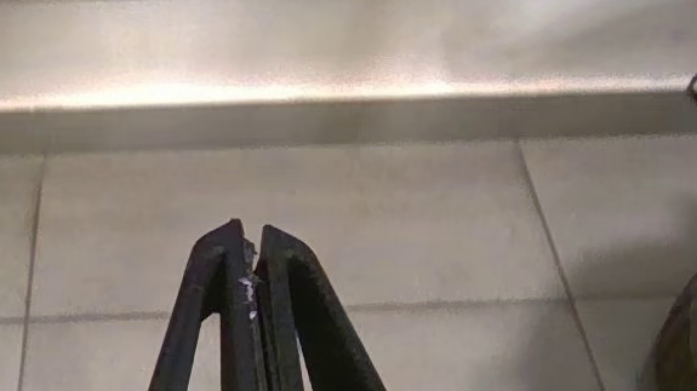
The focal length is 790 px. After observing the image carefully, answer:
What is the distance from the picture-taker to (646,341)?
2.931ft

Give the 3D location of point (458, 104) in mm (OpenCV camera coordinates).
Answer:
(121, -105, 997)

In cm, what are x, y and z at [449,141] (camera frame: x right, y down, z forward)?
(11.6, -6.5, 103.6)

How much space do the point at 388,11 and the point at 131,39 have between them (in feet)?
0.899

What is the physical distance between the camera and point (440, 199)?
979 millimetres

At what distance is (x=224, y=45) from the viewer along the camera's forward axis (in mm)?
885

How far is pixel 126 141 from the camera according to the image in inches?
37.32

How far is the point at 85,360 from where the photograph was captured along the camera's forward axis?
78.1 cm

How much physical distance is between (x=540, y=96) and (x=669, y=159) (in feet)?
0.601

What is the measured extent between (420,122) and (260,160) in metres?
0.195

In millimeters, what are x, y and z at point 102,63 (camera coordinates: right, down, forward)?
(-273, -149, 871)

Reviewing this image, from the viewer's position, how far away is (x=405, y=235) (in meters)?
0.939

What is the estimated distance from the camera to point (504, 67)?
0.979 meters

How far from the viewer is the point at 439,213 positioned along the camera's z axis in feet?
3.168

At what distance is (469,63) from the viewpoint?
0.967 meters

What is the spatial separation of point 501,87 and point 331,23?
0.226 m
